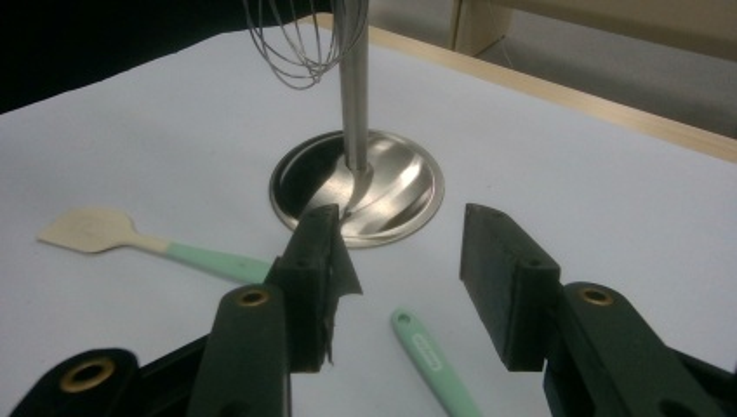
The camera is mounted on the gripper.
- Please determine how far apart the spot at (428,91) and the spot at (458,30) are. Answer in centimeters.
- 145.4 centimeters
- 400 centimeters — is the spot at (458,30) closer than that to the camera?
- yes
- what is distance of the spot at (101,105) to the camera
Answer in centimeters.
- 40.7 centimeters
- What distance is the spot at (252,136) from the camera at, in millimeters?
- 372 millimeters
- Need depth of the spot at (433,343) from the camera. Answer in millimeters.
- 221 millimeters
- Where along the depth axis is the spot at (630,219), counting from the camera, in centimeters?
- 29.9 centimeters
